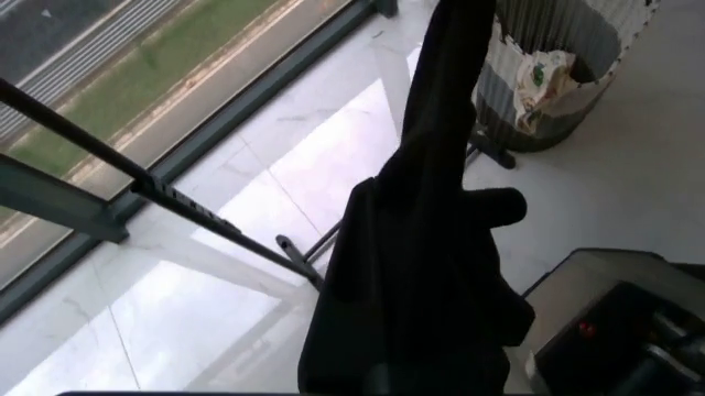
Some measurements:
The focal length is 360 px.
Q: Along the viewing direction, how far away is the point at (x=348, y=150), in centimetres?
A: 93.2
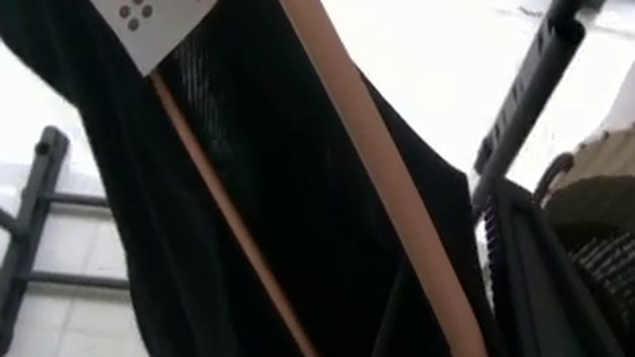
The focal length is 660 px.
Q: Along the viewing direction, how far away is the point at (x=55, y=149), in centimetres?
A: 133.5
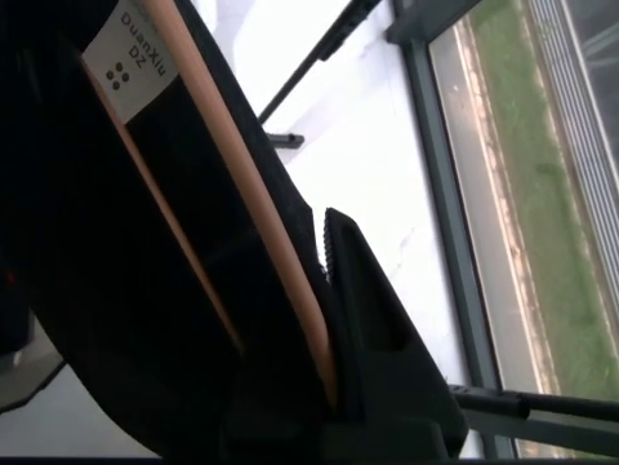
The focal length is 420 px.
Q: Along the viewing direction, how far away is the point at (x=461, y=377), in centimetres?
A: 95.4
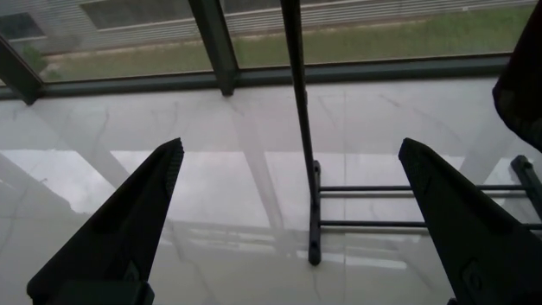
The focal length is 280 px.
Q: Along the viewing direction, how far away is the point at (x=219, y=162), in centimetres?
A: 133.5
